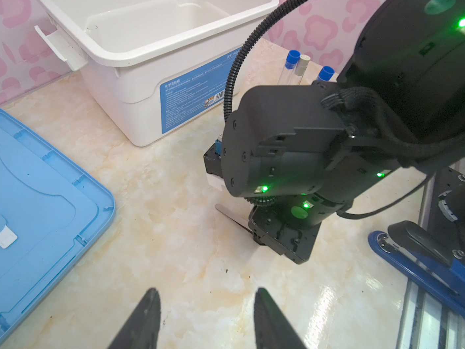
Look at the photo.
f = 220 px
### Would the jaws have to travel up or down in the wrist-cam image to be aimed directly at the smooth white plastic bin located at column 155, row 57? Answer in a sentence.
Shift up, then it points at the smooth white plastic bin.

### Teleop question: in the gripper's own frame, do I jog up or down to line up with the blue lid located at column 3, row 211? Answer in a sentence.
To aim directly at the blue lid located at column 3, row 211, the end effector must shift, in its own frame, down.

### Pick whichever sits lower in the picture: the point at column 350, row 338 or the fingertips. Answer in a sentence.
In the picture, the point at column 350, row 338 appears lower than the fingertips.

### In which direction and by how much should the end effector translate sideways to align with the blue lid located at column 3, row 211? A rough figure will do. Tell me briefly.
28 centimeters left, more or less.

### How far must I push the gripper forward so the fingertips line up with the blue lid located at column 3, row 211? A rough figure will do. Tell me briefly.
Around 20 centimeters to go.

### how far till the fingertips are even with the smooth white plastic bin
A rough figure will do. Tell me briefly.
25 centimeters forward.

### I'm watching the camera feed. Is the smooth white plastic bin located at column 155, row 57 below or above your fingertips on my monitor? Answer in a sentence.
In the shot, the smooth white plastic bin located at column 155, row 57 is above the fingertips.

